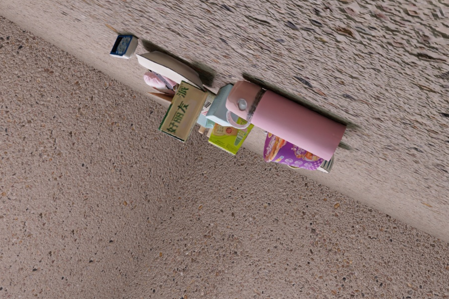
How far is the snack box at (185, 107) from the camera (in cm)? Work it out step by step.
Edge pixels: (195, 87), (172, 136)
Physical span parallel to the image plane ≈ 12.2 cm
Span in pixels = sqrt((195 - 172)^2 + (136 - 87)^2) = 54 px
Focal length ≈ 450 px
Distance from the camera = focal length * physical span / span in pixels = 450 * 12.2 / 54 = 101.7 cm
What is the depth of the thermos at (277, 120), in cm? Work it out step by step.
Edge pixels: (229, 91), (338, 144)
Physical span parallel to the image plane ≈ 20.5 cm
Span in pixels = sqrt((338 - 229)^2 + (144 - 91)^2) = 121 px
Distance from the camera = focal length * physical span / span in pixels = 450 * 20.5 / 121 = 76.2 cm
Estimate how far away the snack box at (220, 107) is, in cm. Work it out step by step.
Edge pixels: (228, 83), (226, 126)
Physical span parallel to the image plane ≈ 9.2 cm
Span in pixels = sqrt((228 - 226)^2 + (126 - 83)^2) = 43 px
Distance from the camera = focal length * physical span / span in pixels = 450 * 9.2 / 43 = 96.3 cm
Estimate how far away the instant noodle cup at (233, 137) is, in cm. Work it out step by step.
Edge pixels: (208, 141), (253, 125)
Physical span parallel to the image plane ≈ 12.4 cm
Span in pixels = sqrt((253 - 208)^2 + (141 - 125)^2) = 48 px
Distance from the camera = focal length * physical span / span in pixels = 450 * 12.4 / 48 = 116.2 cm
